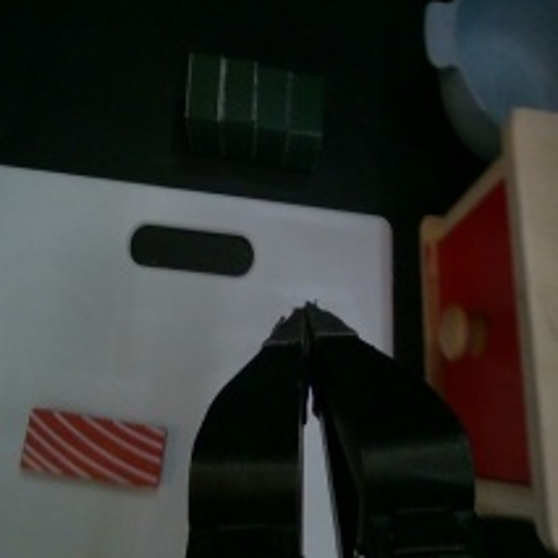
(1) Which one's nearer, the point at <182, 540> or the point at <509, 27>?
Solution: the point at <182, 540>
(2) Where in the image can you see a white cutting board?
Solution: <108, 286>
